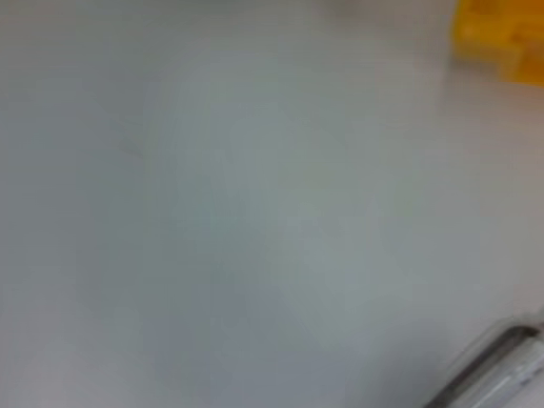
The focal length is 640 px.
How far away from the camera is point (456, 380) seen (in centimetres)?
20.2

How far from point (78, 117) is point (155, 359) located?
9.1 cm

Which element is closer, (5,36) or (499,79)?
(499,79)

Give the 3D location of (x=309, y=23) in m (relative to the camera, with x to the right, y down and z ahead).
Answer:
(0.013, -0.062, 0.218)

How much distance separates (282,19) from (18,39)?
9.8 centimetres

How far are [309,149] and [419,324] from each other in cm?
6.8

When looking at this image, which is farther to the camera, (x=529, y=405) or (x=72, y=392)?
(x=72, y=392)

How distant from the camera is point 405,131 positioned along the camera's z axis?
0.21 meters

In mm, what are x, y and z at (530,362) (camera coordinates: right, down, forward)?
(77, 47, 190)

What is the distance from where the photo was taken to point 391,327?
209mm

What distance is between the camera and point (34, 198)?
235mm

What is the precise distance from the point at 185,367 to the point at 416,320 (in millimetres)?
81

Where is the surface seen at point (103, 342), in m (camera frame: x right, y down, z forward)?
(-0.060, 0.049, 0.229)

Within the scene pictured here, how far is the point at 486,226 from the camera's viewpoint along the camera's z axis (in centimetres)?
20.5

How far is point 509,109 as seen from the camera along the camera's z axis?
20.4 centimetres

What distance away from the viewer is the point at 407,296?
209mm

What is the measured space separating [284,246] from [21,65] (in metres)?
0.12

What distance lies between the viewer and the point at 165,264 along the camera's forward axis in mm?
225

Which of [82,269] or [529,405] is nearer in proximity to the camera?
[529,405]

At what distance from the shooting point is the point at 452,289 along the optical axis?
20.6cm
